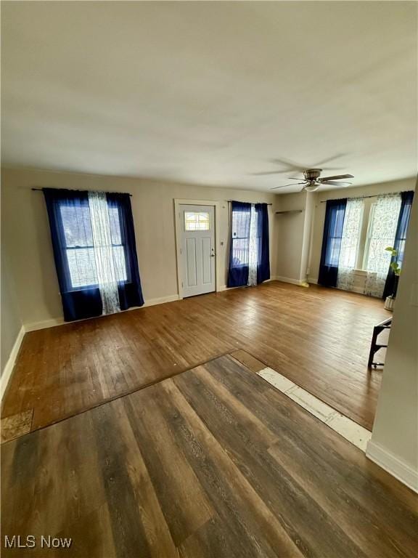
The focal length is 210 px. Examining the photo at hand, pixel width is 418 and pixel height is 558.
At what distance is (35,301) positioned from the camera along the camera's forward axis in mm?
3352

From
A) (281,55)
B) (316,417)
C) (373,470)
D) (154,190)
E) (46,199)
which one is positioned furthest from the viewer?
(154,190)

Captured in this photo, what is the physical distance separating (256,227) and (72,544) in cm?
547

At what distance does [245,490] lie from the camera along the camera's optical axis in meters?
1.27

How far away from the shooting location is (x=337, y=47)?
1.06 meters

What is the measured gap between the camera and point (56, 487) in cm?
131

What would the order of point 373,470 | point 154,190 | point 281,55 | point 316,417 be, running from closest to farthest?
1. point 281,55
2. point 373,470
3. point 316,417
4. point 154,190

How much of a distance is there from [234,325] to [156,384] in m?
1.65

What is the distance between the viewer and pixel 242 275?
5.50 metres

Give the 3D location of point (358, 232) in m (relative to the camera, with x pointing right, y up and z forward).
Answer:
(3.40, 1.05, 4.88)

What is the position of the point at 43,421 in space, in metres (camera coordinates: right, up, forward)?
(-1.36, -1.17, 1.77)

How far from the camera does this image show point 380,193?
14.6 ft

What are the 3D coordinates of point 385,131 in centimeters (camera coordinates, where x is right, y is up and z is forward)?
(166, 138, 202)

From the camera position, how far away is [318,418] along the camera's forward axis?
5.71 ft

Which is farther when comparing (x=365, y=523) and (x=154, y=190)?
(x=154, y=190)

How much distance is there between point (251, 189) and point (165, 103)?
4.01m

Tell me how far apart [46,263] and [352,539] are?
14.0 feet

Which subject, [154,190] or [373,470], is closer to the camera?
[373,470]

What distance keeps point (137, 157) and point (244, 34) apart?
200 cm

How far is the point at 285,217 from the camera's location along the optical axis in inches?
231

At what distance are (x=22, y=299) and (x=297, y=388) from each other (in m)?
3.93

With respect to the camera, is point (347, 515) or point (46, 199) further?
point (46, 199)

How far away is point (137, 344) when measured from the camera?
2.92m
